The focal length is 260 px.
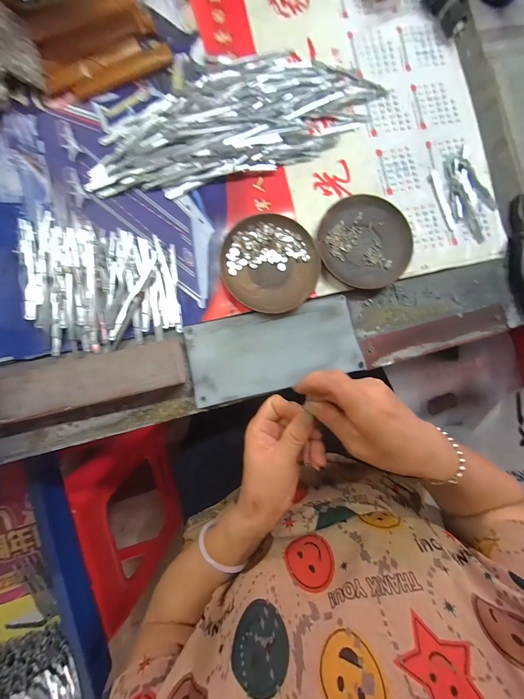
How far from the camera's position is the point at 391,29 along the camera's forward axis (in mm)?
354

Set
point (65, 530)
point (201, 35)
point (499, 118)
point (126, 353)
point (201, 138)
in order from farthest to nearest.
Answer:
point (65, 530)
point (499, 118)
point (201, 35)
point (201, 138)
point (126, 353)

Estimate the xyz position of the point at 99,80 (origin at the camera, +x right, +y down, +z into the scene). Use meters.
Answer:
(-0.195, -0.323, 0.311)

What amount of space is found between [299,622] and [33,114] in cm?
58.4

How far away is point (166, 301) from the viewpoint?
29.9 centimetres

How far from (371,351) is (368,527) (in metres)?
0.189

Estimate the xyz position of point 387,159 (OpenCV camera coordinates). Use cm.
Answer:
(16.6, -25.2, 34.4)

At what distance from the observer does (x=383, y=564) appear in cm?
23.5

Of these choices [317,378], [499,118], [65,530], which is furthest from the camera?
[65,530]

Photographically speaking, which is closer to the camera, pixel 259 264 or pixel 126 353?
pixel 126 353

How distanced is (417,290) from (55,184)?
456 mm

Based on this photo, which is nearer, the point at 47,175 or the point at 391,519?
the point at 391,519

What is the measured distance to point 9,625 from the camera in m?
0.422

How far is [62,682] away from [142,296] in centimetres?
54.2

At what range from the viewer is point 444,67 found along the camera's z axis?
0.359 metres

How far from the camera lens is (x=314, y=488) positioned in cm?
33.9

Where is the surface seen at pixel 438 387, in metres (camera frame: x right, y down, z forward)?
(0.635, 0.136, 0.938)

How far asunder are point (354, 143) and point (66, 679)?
822mm

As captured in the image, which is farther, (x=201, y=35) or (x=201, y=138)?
(x=201, y=35)

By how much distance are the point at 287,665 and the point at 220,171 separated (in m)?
0.466

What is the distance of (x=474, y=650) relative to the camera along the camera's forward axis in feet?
0.595

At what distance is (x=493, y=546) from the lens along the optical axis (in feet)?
0.820

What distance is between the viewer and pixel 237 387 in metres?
0.303
